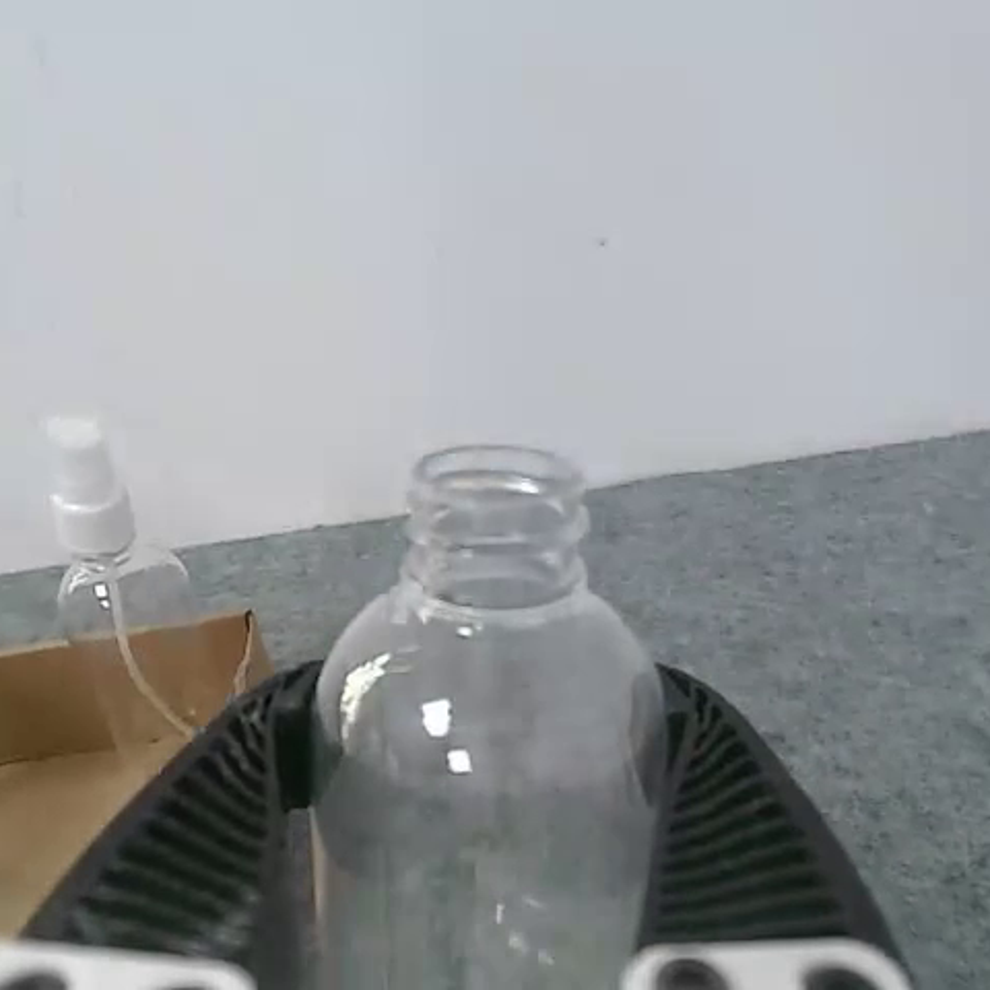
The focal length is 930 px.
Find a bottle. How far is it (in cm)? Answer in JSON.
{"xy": [491, 700], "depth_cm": 10.5}
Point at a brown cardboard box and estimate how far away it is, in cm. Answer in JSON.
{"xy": [38, 762], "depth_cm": 37.0}
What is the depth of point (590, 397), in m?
0.476
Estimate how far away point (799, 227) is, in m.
0.438
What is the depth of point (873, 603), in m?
0.380
